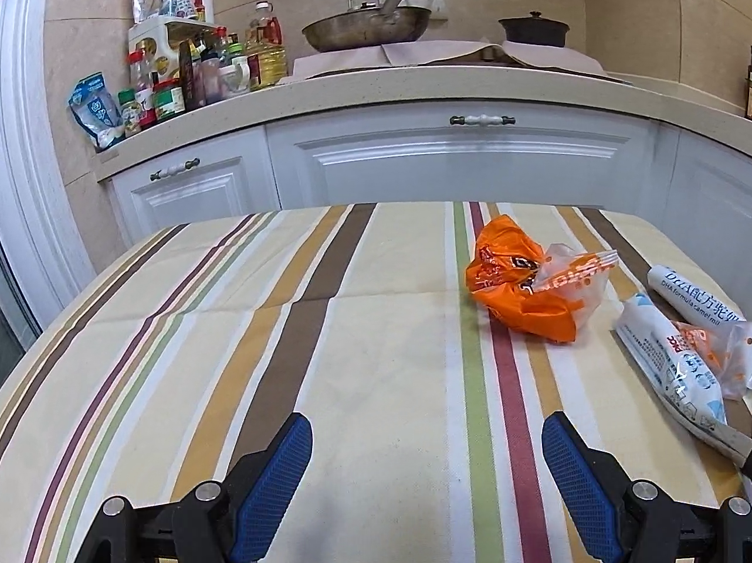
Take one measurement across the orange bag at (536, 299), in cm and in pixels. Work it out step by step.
True size ≈ 9.0 cm
Endpoints: (475, 242), (575, 336)
Size in pixels = √((575 - 475)² + (336 - 242)²) = 137 px
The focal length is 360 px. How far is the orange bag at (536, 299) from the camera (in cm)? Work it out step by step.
Depth = focal length × true size / size in pixels = 360 × 9.0 / 137 = 23.6 cm
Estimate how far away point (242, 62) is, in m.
0.55
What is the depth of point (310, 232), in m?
0.38
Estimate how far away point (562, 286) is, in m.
0.20
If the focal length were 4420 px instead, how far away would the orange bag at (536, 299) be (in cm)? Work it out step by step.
Depth = focal length × true size / size in pixels = 4420 × 9.0 / 137 = 290.4 cm
